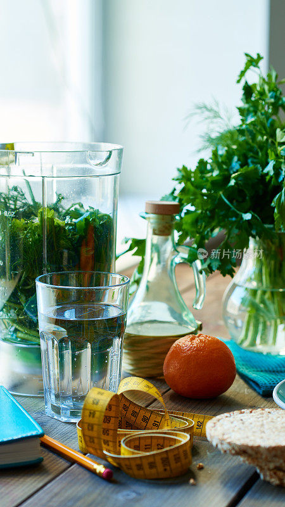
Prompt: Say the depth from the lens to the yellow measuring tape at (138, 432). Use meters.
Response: approximately 0.714 m

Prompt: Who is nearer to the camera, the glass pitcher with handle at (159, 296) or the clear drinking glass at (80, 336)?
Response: the clear drinking glass

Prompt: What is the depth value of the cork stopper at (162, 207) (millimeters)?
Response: approximately 853 mm

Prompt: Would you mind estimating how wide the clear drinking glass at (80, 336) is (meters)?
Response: approximately 0.073 m

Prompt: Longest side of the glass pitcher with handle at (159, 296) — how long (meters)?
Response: approximately 0.178 m

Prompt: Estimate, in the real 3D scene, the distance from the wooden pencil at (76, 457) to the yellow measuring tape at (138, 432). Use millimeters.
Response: approximately 54 mm

